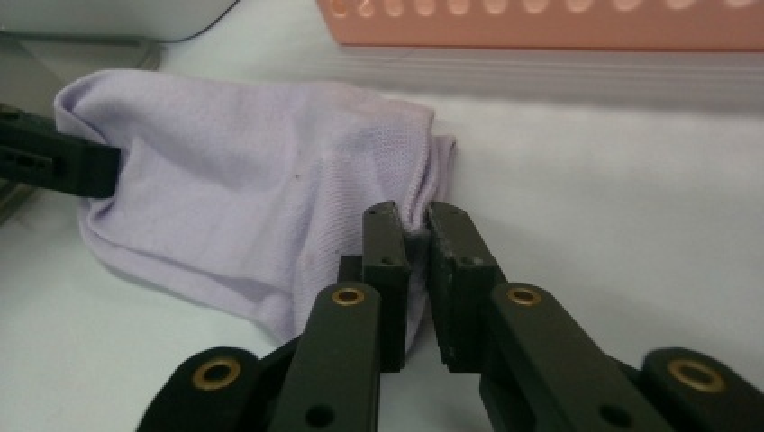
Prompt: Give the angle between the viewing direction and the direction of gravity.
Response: Roughly 38 degrees

